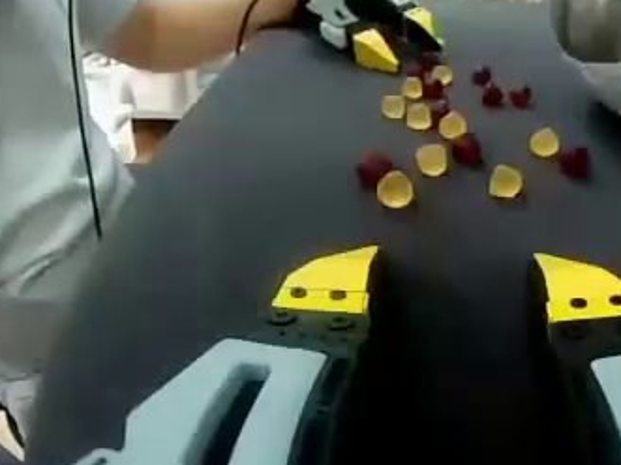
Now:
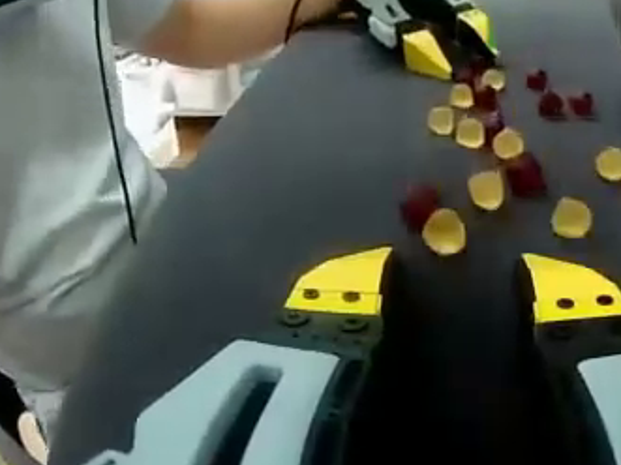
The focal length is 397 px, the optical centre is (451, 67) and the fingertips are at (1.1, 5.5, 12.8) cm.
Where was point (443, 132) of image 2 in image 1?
[395, 116]
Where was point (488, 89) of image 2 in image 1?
[437, 82]
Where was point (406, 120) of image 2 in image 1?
[359, 109]
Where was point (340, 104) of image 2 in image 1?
[301, 94]
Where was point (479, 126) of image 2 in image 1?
[426, 110]
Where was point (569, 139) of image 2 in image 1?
[508, 125]
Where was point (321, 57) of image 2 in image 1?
[277, 56]
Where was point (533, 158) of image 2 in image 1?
[474, 138]
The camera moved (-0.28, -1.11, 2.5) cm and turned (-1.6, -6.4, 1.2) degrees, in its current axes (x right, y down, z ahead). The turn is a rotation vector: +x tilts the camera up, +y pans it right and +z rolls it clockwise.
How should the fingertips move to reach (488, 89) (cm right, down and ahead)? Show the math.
Match in image 1: (437, 82)
Lens distortion: small
Corrected for the turn = (437, 82) rotated by (1.6, 6.4, -1.2) degrees = (482, 71)
Disparity in y = 71 − 89 = -18 px
Pixels from centre = 71 − 67 = 4 px
Depth = (focal length × move down − pixels from centre × move ahead) ÷ disparity = (397 × (-1.11) − 4 × 2.5) ÷ (-18) = (-440.67 − 10) ÷ (-18) = -450.67 ÷ (-18) = 25.0 cm
Right of the camera = (x − centre x) × depth ÷ focal length = (488 − 451) × 25.0 ÷ 397 = 2.3 cm
Down from the camera = (y − centre y) × depth ÷ focal length = (89 − 67) × 25.0 ÷ 397 = 1.4 cm
Offset = (right, down, depth) − fingertips = (2.3, 1.4, 25.0) − (1.1, 5.5, 12.8) = (1.2, -4.1, 12.2) cm
Would closing now pinch that exact spot? no
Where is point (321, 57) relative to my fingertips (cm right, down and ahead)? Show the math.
Match in image 1: (277, 56)
Lens distortion: too large to triangulate
Estimated depth ≈ 32.9 cm
Right of the camera ≈ -11.2 cm
Down from the camera ≈ -0.9 cm
Offset = (right, down, depth) − fingertips = (-11.2, -0.9, 32.9) − (1.1, 5.5, 12.8) = (-12.3, -6.4, 20.1) cm
Would closing now pinch that exact spot? no
